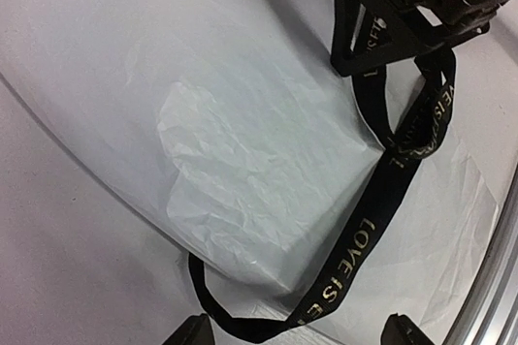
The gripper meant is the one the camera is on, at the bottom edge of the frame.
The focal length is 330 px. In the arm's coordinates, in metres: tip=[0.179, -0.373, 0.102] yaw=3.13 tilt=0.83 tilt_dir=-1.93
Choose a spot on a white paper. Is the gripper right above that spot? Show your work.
White paper: pixel (169, 55)
Where the gripper would land: (245, 301)
Error right in the picture ≈ -0.054 m
Error up in the picture ≈ 0.116 m
Picture right, in the arm's axes = (cos(yaw), sin(yaw)) = (cos(3.13), sin(3.13)) = (-1.000, 0.012)
Picture up, in the arm's axes = (-sin(yaw), cos(yaw)) = (-0.012, -1.000)
Move = error right · picture right + error up · picture up = -0.054 · (-1.000, 0.012) + 0.116 · (-0.012, -1.000) = (0.053, -0.117) m
Goal = tip + move = (0.179, -0.373) + (0.053, -0.117) = (0.232, -0.490) m
Length of the move = √(0.053² + (-0.117)²) = 0.128 m
Lined up (within 0.02 m)? 0.128 ≥ 0.02, so no
